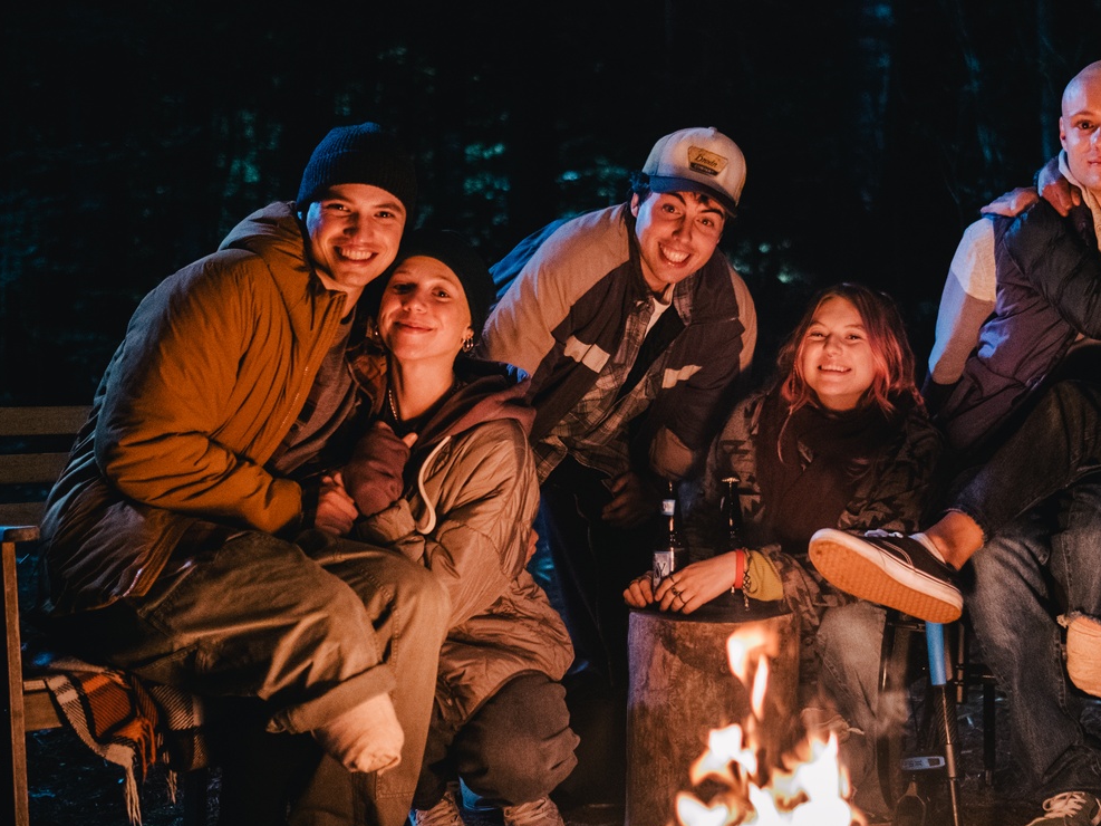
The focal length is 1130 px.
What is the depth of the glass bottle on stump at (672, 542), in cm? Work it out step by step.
Edges: (665, 498), (657, 588)
Real size: about 34.3 cm
Apparent size = sqrt((665 - 657)^2 + (588 - 498)^2) = 90 px
Depth = focal length * real size / apparent size = 1130 * 34.3 / 90 = 430.7 cm
